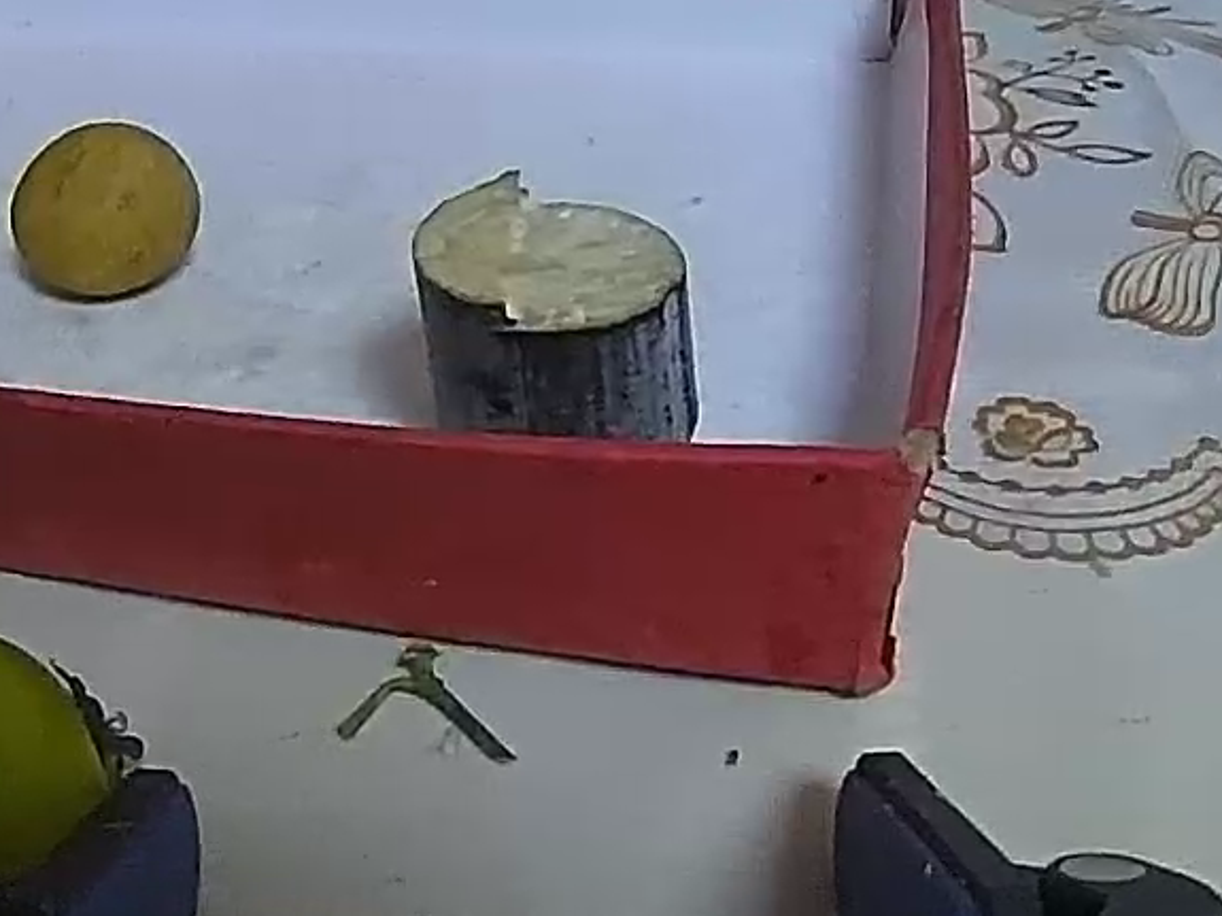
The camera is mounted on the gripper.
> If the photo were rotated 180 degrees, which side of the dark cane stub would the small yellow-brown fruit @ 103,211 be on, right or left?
right
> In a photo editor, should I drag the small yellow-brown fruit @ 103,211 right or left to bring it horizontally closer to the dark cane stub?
right
